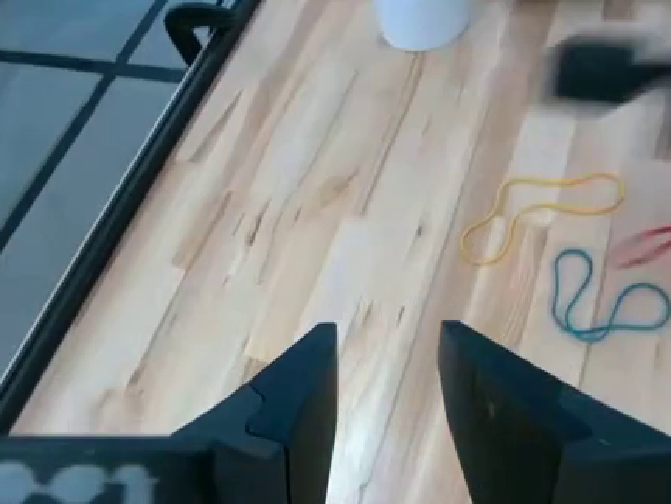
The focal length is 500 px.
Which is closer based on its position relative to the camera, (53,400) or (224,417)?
(224,417)

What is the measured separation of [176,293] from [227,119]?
21.1cm

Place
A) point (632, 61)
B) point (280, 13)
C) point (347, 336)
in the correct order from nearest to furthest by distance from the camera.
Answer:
point (632, 61) < point (347, 336) < point (280, 13)

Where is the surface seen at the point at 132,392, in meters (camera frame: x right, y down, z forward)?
(-0.177, 0.123, 0.440)

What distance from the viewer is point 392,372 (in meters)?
0.39

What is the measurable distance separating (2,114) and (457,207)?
2487 millimetres

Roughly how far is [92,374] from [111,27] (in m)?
2.39

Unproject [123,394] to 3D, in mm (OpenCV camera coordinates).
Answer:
(-186, 125, 442)

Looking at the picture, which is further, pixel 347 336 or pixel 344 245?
pixel 344 245

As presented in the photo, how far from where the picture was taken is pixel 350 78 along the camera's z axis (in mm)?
549

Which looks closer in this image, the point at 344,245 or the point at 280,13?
the point at 344,245

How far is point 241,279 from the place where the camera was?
46.5 centimetres

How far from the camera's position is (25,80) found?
234.5cm

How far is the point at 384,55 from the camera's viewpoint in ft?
1.81

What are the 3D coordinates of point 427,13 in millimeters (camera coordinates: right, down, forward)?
(92, -237, 497)

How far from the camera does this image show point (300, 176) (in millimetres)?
503

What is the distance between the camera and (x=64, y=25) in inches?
97.46

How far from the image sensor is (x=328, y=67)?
0.57 m

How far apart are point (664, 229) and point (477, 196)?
0.478ft

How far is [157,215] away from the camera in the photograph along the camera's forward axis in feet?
1.73

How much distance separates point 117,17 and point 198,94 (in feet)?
7.25

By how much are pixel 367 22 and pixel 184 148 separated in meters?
0.26

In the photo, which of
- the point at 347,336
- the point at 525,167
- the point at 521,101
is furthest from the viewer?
the point at 521,101
